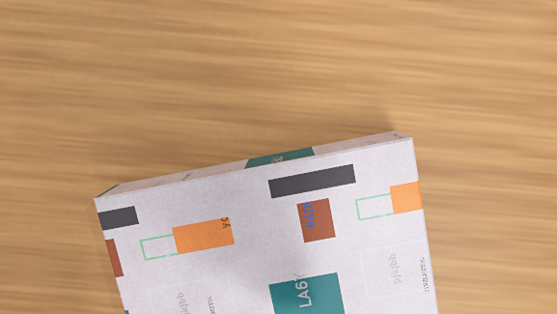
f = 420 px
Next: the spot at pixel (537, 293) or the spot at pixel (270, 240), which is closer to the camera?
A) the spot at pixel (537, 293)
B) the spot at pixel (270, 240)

B)

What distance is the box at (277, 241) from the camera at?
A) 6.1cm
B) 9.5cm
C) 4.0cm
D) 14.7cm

D)

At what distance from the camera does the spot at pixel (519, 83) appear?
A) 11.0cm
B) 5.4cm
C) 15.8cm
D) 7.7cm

C)

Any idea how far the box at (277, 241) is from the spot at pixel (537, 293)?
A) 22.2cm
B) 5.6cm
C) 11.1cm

C)

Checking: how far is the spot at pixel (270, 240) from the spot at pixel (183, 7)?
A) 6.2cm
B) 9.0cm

B)

